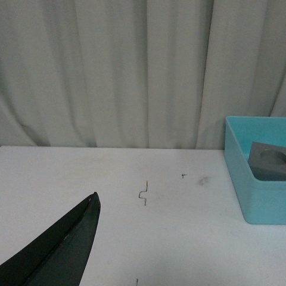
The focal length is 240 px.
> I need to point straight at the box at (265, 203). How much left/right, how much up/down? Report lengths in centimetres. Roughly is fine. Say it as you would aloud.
Fourteen centimetres right / nineteen centimetres down.
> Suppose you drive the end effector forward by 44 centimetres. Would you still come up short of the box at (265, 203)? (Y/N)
N.
